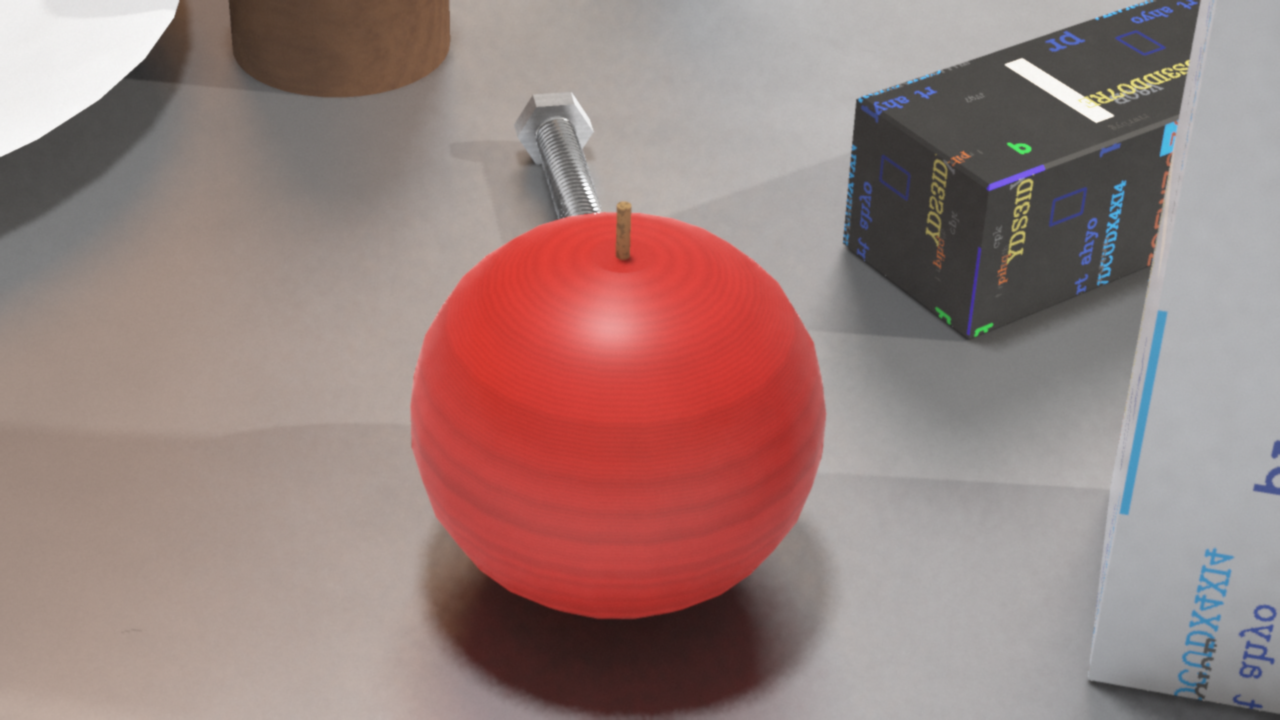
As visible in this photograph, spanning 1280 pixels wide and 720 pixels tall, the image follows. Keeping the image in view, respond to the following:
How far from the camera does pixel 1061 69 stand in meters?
0.529

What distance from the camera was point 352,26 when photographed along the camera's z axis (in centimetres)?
57.6

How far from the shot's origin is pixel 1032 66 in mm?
529

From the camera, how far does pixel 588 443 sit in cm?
39.4

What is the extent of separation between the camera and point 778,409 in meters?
0.406

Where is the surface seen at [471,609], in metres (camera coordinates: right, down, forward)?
(-0.031, 0.046, 0.439)

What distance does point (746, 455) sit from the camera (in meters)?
0.401

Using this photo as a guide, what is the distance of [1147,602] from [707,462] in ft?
0.269

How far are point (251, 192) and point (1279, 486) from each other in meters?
0.257

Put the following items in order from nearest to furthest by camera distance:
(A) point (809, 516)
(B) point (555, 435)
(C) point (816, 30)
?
(B) point (555, 435) < (A) point (809, 516) < (C) point (816, 30)

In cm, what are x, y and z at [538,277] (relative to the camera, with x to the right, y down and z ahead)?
(-1.7, -1.4, 40.8)

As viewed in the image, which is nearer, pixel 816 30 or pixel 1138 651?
pixel 1138 651

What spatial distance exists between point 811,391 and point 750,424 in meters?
0.019

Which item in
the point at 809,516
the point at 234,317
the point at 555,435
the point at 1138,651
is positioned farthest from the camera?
the point at 234,317

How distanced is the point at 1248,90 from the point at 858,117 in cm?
17.0

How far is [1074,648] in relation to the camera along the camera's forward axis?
435 millimetres

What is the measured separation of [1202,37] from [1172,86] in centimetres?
15.0

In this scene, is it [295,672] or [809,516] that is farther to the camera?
[809,516]

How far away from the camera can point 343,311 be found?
51.4cm

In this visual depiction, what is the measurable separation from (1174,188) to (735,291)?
2.96 inches

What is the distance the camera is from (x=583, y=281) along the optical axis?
40.5cm

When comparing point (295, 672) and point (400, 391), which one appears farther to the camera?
point (400, 391)

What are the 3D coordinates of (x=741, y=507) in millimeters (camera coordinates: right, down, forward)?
(17, 25, 404)
